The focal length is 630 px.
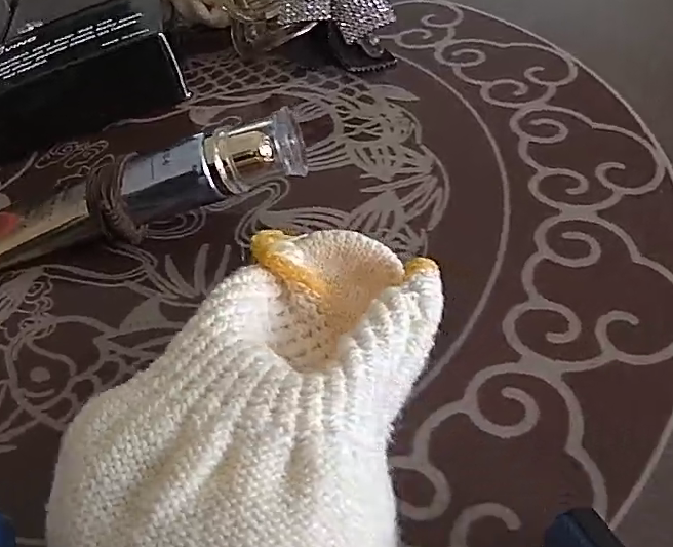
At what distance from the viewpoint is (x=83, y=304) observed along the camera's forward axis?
17.5 centimetres

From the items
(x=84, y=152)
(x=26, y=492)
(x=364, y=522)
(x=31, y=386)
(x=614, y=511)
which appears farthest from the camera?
(x=84, y=152)

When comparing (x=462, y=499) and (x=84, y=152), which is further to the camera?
(x=84, y=152)

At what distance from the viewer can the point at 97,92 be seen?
226 millimetres

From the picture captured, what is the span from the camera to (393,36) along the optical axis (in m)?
0.251

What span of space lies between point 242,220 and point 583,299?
100 mm

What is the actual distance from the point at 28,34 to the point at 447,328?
8.86 inches

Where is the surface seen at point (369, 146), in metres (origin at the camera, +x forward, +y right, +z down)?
(0.202, 0.011, -0.041)

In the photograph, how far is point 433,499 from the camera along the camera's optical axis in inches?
4.86

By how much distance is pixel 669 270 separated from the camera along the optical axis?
15.2 centimetres

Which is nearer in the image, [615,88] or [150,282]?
[150,282]

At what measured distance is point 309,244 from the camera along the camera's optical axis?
0.451ft

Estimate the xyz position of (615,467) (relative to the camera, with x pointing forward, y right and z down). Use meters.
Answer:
(0.121, 0.060, 0.040)

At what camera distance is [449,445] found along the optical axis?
13.1 cm

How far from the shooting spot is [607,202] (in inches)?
6.76

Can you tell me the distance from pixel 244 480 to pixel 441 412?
0.200 ft

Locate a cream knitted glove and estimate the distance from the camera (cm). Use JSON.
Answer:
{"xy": [244, 498], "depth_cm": 8.6}

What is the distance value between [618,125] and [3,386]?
0.209 m
